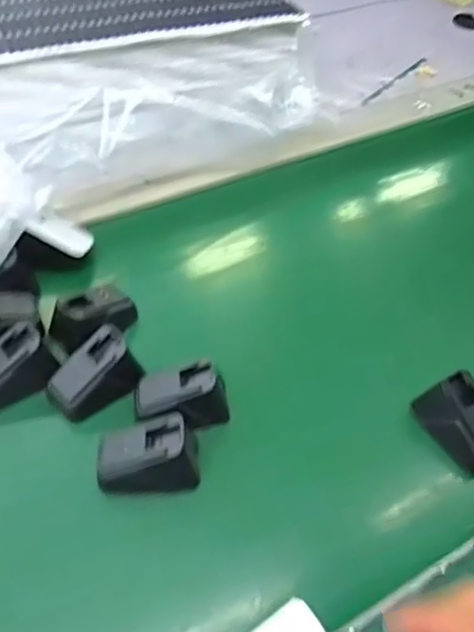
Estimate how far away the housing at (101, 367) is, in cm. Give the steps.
Endpoints: (56, 407), (126, 341)
Real size: about 7.1 cm
Size in pixels = sqrt((126 - 56)^2 + (407 - 341)^2) = 96 px
Focal length: about 600 px
Depth = focal length * real size / size in pixels = 600 * 7.1 / 96 = 44.4 cm
